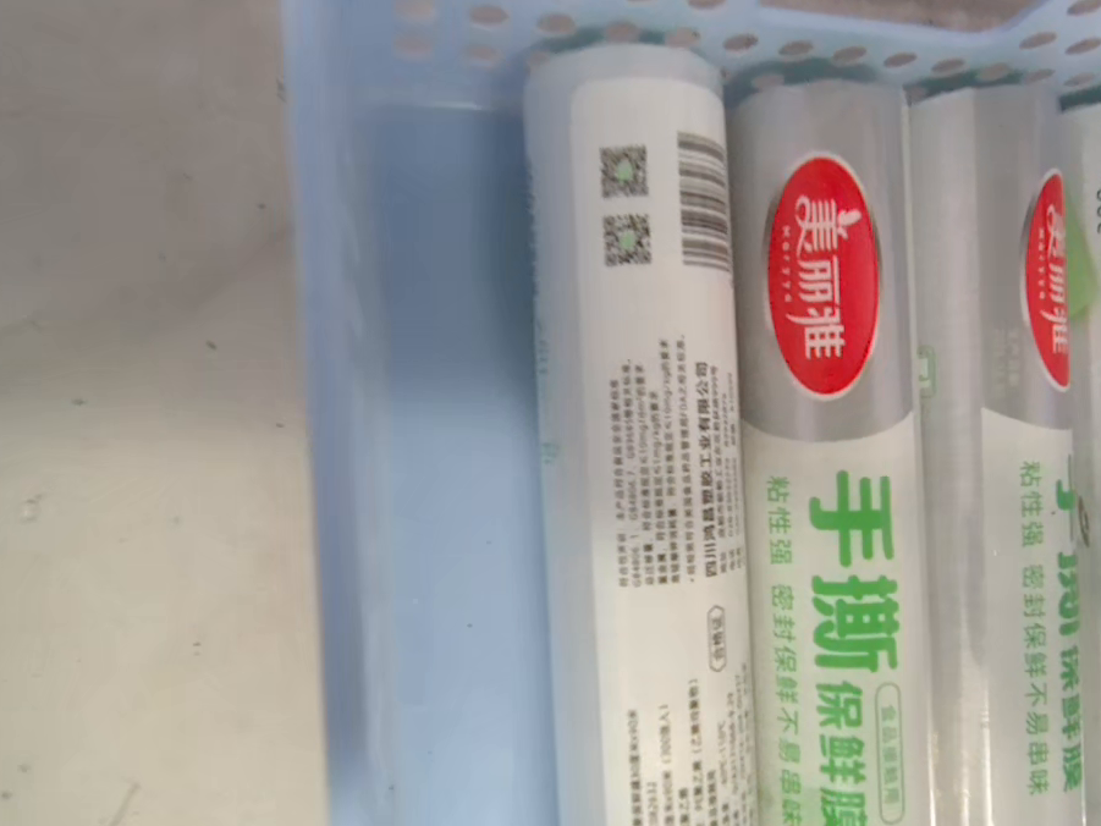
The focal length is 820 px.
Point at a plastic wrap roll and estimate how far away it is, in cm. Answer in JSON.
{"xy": [638, 362], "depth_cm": 18.1}
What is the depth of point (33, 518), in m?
0.18
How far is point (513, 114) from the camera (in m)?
0.21
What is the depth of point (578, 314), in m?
0.18
